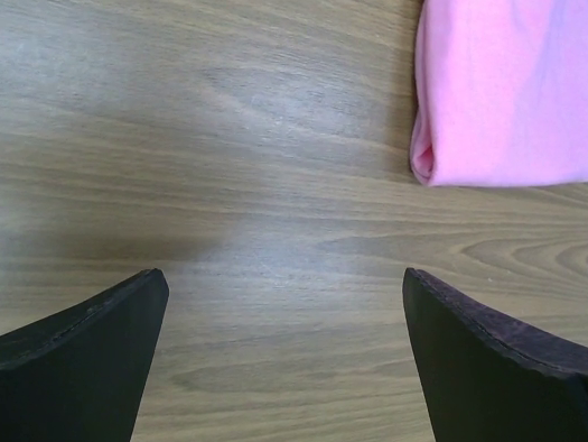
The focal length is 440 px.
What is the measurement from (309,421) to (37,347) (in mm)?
184

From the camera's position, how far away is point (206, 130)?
18.3 centimetres

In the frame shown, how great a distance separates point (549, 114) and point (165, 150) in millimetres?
205

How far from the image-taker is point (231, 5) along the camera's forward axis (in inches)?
6.97

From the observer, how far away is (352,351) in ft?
0.782

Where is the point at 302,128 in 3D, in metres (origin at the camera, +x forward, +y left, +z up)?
(0.200, -0.004, 0.042)

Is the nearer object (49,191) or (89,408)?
(89,408)

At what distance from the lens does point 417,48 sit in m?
0.214

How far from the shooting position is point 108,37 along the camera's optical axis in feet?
0.530

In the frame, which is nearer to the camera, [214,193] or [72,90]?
[72,90]

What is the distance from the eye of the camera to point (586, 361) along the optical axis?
0.227 feet

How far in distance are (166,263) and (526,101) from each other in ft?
0.656

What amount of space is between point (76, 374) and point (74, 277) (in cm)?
9.0

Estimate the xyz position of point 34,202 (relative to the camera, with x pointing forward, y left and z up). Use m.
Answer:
(0.162, 0.096, 0.007)

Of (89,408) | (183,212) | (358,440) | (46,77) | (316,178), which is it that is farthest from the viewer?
(358,440)

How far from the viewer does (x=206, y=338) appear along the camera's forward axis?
0.201 meters

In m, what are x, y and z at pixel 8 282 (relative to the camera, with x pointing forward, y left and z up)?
(0.164, 0.107, -0.023)

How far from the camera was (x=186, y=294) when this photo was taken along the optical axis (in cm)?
19.3

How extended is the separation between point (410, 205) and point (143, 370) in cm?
15.8

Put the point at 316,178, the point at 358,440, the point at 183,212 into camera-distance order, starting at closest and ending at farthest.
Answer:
the point at 183,212
the point at 316,178
the point at 358,440

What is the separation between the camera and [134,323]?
126 millimetres

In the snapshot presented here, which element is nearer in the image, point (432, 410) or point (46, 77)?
point (432, 410)

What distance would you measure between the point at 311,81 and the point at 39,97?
0.108 meters
